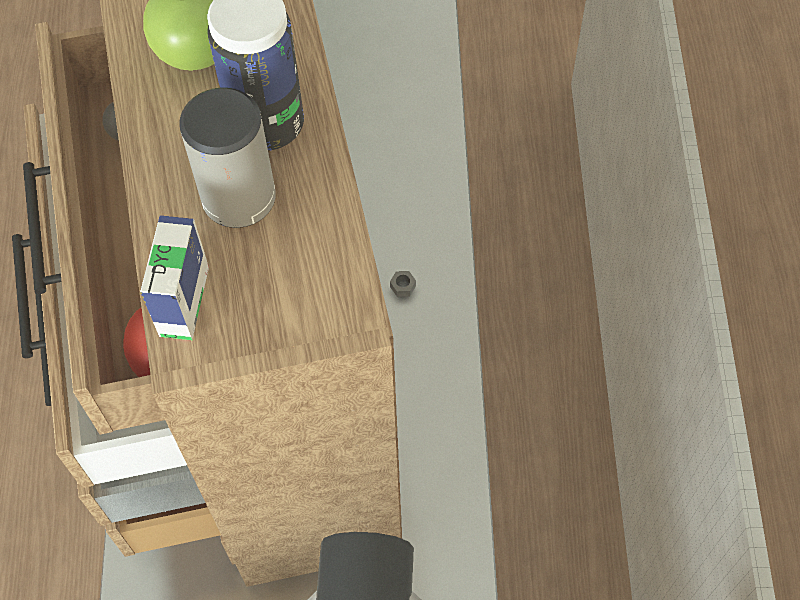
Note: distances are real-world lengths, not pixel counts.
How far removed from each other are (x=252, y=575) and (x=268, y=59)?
2.459 ft

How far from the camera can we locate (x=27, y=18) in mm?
2832

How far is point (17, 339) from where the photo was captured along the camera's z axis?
8.054 ft

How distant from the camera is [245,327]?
104.6cm

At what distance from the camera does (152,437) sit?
1.170 meters

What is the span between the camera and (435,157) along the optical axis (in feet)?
6.115

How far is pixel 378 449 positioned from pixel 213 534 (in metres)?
0.312

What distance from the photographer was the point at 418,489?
1.624 metres

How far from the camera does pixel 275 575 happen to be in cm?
155.1

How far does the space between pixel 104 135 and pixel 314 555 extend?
1.874 ft

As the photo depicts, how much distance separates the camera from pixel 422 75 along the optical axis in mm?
1935

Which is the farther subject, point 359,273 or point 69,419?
point 69,419

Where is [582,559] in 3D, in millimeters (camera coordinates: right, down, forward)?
(329, 468, 2234)

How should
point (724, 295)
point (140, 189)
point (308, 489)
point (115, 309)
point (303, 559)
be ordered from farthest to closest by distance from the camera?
point (724, 295) → point (303, 559) → point (308, 489) → point (115, 309) → point (140, 189)

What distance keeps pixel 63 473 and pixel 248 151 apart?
4.886 ft

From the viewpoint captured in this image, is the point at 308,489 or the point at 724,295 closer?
the point at 308,489

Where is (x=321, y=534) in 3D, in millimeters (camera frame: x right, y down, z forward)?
(-92, 274, 1445)
